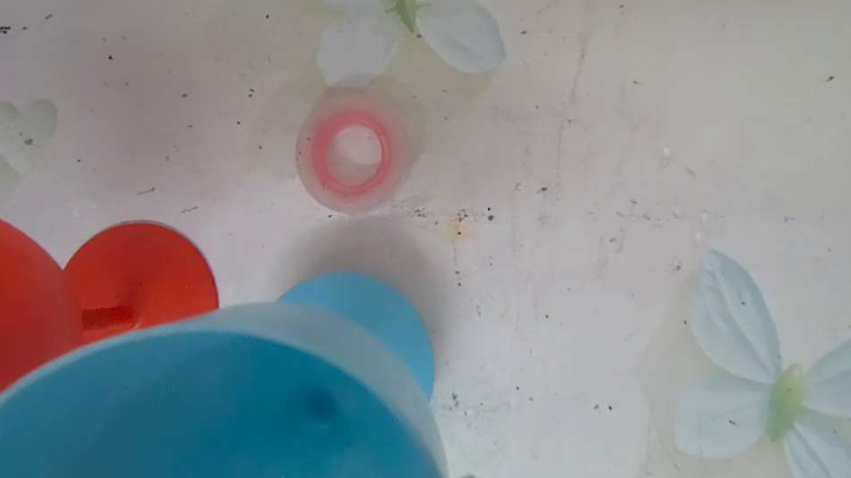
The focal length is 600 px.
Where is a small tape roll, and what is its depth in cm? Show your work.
Position in the image: (355, 153)
Edges: (318, 202), (386, 105)
Span in the image = sqrt((386 - 318)**2 + (202 - 105)**2) = 118 px
True span ~ 5.2 cm
Distance = focal length * true span / span in the image = 600 * 5.2 / 118 = 26.4 cm
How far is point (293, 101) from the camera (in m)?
0.279
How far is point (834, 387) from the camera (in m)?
0.263
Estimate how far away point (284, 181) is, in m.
0.274
